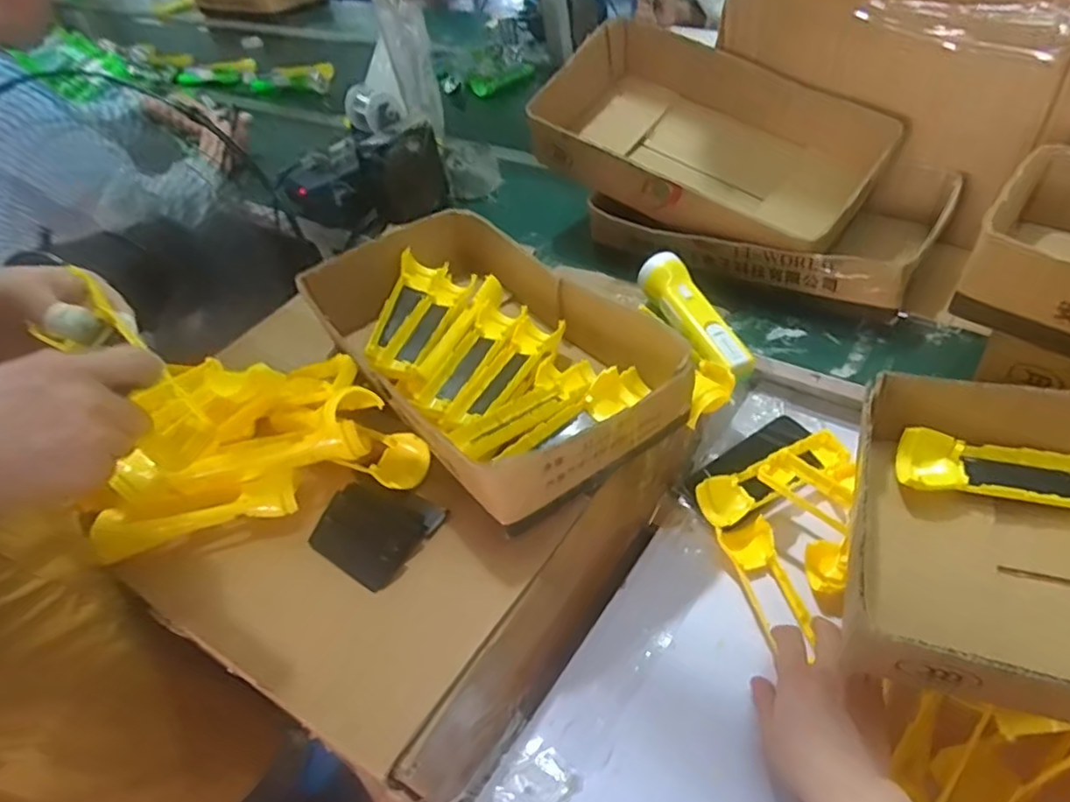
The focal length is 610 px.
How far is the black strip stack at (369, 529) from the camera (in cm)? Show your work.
Endpoints: (411, 490), (347, 576)
Physical span ≈ 9.3 cm
Apparent span = √((411 - 347)² + (576 - 490)²) = 107 px
Distance from the camera = focal length × physical span / apparent span = 610 × 9.3 / 107 = 53.0 cm
